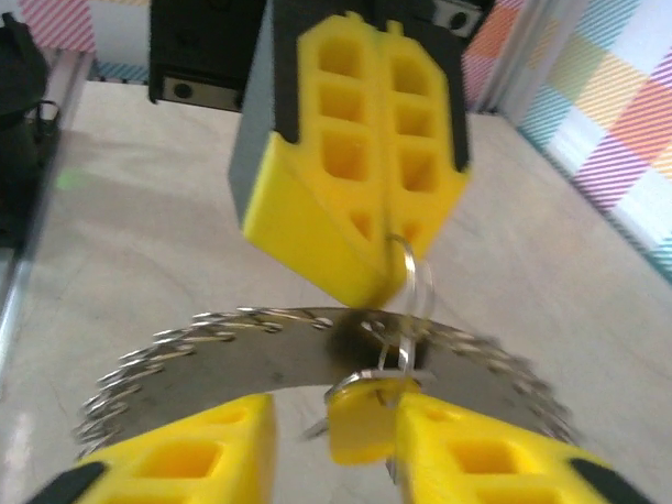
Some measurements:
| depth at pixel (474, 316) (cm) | 43.2 |
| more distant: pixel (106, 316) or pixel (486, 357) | pixel (106, 316) |
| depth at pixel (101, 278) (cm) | 36.2 |
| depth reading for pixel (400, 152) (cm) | 9.9 |
